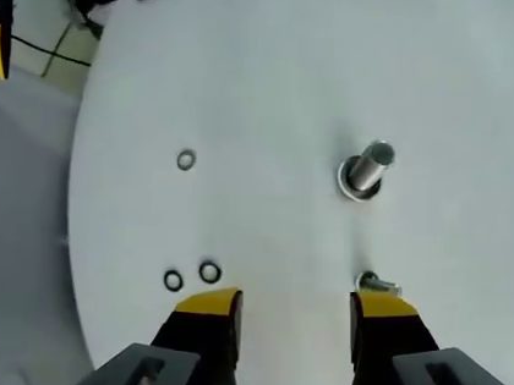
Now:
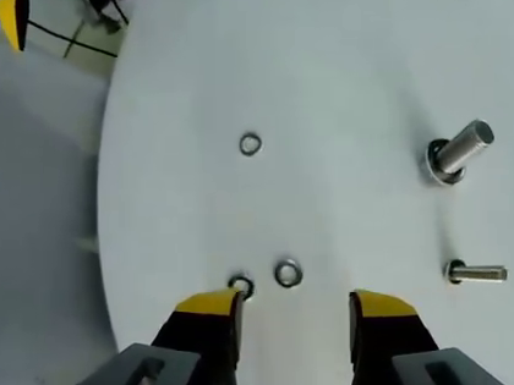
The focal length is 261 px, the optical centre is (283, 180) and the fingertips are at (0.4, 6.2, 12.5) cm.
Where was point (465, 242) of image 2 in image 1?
[380, 255]
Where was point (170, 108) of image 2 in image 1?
[127, 125]
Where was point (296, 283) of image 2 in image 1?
[217, 280]
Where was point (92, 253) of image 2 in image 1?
[63, 249]
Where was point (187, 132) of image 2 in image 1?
[138, 148]
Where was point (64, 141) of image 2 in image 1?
[44, 149]
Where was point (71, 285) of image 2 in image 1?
[47, 278]
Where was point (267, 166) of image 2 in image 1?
[197, 180]
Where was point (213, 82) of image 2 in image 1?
[163, 102]
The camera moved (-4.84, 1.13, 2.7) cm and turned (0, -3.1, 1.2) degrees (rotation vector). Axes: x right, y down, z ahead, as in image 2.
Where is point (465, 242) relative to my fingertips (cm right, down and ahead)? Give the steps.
Match in image 1: (380, 255)
Lens distortion: too large to triangulate
Estimated depth ~ 15.8 cm
Right of the camera ~ 13.7 cm
Down from the camera ~ 4.7 cm
From the fingertips = (right, down, depth) - fingertips = (13.7, 4.7, 15.8) - (0.4, 6.2, 12.5) = (13.3, -1.5, 3.3) cm
Would the fingertips close on that exact spot? no
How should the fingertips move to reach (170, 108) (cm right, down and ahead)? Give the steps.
Match in image 1: (127, 125)
Lens distortion: too large to triangulate
Estimated depth ~ 21.1 cm
Right of the camera ~ -10.1 cm
Down from the camera ~ -6.5 cm
From the fingertips = (right, down, depth) - fingertips = (-10.1, -6.5, 21.1) - (0.4, 6.2, 12.5) = (-10.5, -12.7, 8.6) cm
Would the fingertips close on that exact spot? no
